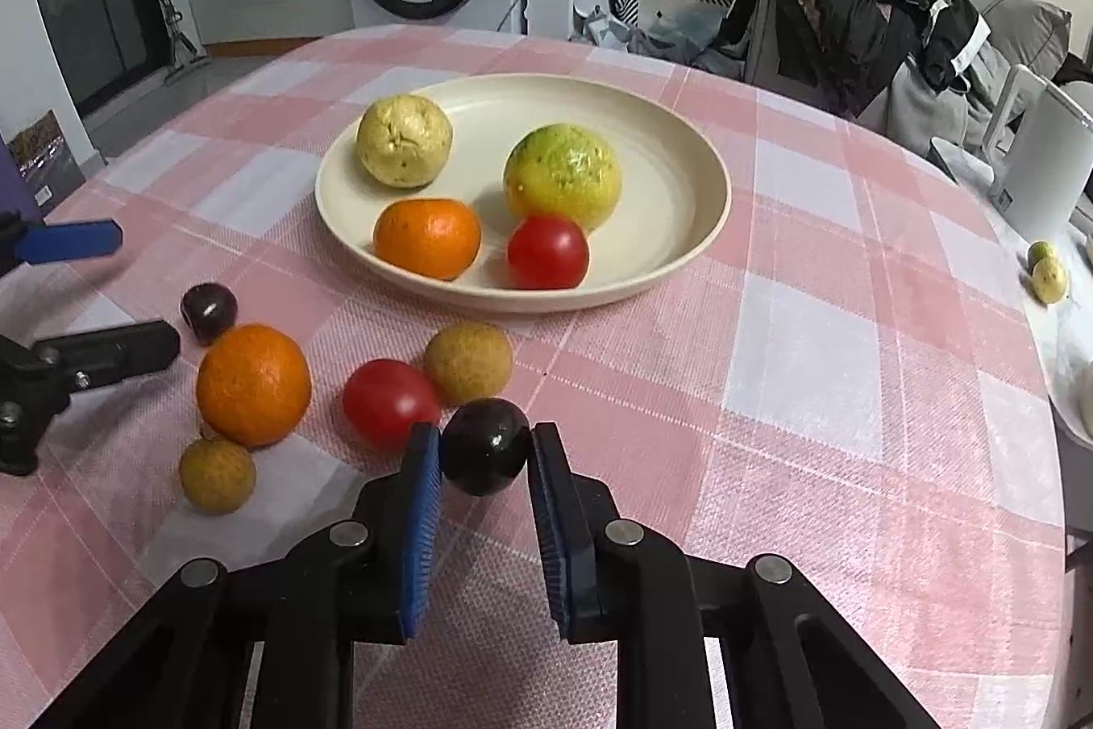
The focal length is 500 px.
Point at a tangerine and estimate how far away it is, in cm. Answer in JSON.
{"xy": [429, 239], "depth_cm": 18.4}
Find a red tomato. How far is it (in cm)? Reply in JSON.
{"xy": [388, 404], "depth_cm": 14.6}
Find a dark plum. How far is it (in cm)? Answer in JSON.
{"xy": [484, 436], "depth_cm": 11.8}
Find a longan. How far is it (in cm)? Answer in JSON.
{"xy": [467, 364], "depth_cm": 15.6}
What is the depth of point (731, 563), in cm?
12.6
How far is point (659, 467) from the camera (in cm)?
15.1
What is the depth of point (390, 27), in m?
0.50
